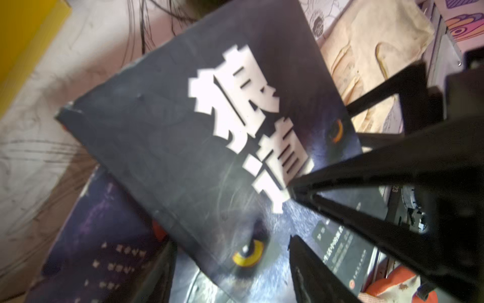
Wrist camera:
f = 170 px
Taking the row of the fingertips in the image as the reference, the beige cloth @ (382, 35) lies above it.
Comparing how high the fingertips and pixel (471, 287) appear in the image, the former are higher.
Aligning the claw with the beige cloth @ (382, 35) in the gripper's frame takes 20.0cm right and 11.2cm up.
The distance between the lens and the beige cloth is 22.8cm.
